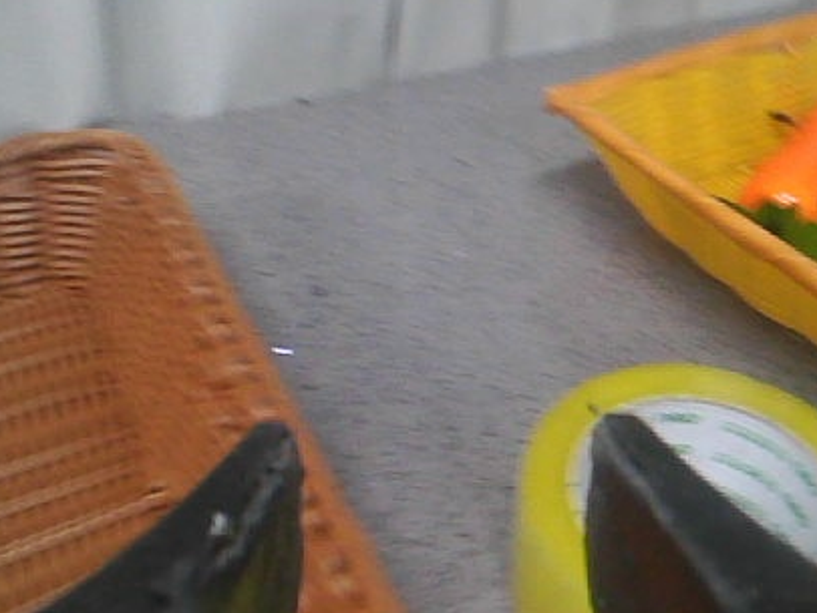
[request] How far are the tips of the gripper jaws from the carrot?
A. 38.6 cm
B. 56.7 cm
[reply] A
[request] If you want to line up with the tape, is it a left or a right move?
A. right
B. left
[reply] A
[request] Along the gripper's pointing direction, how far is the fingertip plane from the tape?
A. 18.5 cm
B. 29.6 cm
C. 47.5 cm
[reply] A
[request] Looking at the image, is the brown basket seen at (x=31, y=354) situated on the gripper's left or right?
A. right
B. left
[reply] B
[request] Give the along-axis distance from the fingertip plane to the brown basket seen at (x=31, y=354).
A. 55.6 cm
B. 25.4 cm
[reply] B
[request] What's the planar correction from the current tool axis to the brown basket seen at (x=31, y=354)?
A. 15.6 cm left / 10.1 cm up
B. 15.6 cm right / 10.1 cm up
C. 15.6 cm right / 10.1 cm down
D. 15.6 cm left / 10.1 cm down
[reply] D
